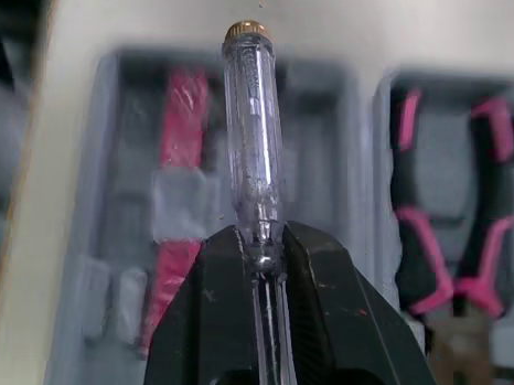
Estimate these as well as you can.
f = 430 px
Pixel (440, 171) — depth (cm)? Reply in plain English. The camera is 20.0 cm from pixel (440, 171).
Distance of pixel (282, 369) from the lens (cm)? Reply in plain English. Roughly 8.0 cm.
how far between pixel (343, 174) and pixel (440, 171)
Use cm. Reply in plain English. 4.6 cm
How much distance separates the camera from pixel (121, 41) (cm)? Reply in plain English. Approximately 21.7 cm.
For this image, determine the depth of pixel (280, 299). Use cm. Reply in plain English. Estimated at 8.8 cm.
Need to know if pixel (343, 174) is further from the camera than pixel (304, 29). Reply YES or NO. NO
